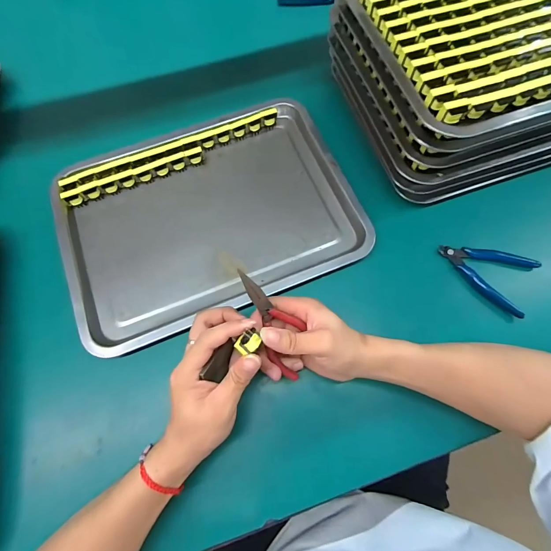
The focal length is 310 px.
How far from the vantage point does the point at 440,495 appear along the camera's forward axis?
1.707ft

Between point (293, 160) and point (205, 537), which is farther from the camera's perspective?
point (293, 160)

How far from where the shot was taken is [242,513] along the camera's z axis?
0.307 meters

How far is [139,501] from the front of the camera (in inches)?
10.77

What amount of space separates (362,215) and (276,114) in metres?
0.202

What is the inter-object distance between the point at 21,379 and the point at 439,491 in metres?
0.647

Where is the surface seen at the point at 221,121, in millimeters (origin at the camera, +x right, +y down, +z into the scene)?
(-80, -227, 457)

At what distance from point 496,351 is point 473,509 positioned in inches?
16.13

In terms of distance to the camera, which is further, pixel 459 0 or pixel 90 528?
pixel 459 0

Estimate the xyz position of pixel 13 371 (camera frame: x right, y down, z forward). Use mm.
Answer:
(-308, 113, 365)

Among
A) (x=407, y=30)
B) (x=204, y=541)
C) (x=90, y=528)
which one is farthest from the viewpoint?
(x=407, y=30)

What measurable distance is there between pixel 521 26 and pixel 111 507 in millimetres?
625

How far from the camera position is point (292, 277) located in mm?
390

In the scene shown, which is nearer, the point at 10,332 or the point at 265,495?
the point at 265,495

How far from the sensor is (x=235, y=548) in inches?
20.31

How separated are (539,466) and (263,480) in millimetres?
250

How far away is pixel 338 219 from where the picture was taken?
0.419 meters

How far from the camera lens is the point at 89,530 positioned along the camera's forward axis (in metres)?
0.261

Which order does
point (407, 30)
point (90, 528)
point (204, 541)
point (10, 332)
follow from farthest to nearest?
1. point (10, 332)
2. point (407, 30)
3. point (204, 541)
4. point (90, 528)

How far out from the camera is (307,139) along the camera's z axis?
45.6cm

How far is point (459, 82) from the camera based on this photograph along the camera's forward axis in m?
0.306

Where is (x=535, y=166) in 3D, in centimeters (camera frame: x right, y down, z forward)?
(35.7, -15.0, 42.4)

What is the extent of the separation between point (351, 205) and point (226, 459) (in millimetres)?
336
